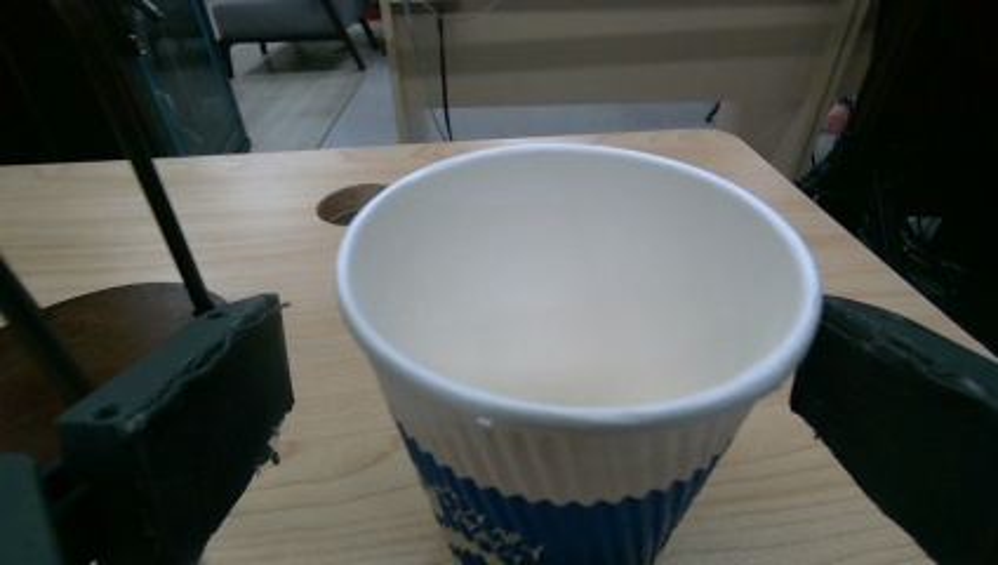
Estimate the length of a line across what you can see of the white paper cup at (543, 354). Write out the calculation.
Actual span: about 5.5 cm
Endpoints: (366, 354), (803, 354)
Span in pixels = 803 - 366 = 437 px
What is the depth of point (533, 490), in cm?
6.3
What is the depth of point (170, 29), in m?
1.454
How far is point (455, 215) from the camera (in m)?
0.115
